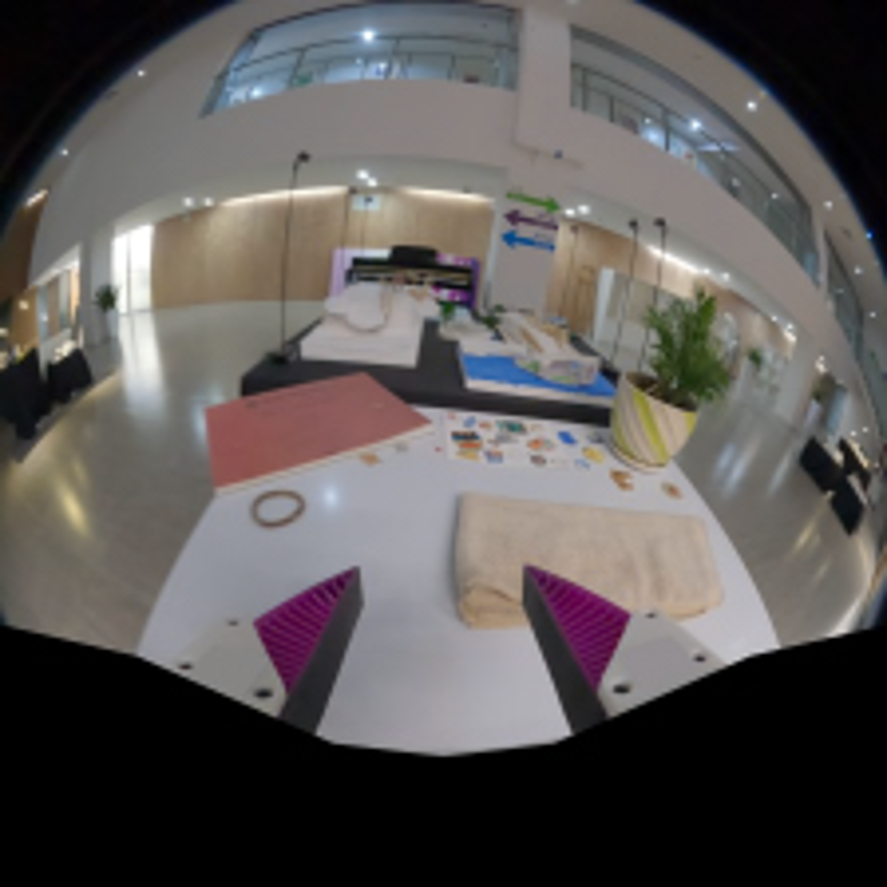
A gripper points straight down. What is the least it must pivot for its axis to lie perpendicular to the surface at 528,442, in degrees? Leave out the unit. 2
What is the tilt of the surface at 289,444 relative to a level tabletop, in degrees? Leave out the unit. 1
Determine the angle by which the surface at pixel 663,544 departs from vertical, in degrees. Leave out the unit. 89
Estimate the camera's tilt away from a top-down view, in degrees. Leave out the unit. 58
